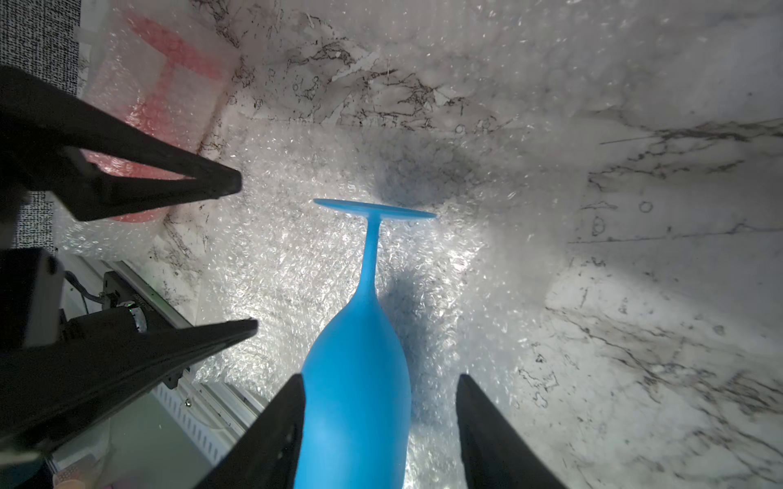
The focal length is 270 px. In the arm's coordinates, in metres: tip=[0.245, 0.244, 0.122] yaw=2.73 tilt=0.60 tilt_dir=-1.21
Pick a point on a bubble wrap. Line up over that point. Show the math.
Bubble wrap: at (466, 267)
Spot straight below the gripper: (450, 306)
Error right in the image: about 0.010 m
Error up in the image: about 0.027 m
Image right, in the arm's axes = (cos(yaw), sin(yaw)) = (cos(2.73), sin(2.73)) = (-0.916, 0.400)
Image up, in the arm's axes = (-sin(yaw), cos(yaw)) = (-0.400, -0.916)
Move = error right * image right + error up * image up = 0.010 * (-0.916, 0.400) + 0.027 * (-0.400, -0.916) = (-0.020, -0.021) m
Goal = tip + move = (0.245, 0.244) + (-0.020, -0.021) = (0.225, 0.223) m
Length of the move = sqrt((-0.020)^2 + (-0.021)^2) = 0.029 m
Lined up before the move (within 0.02 m)? 0.029 >= 0.02, so no
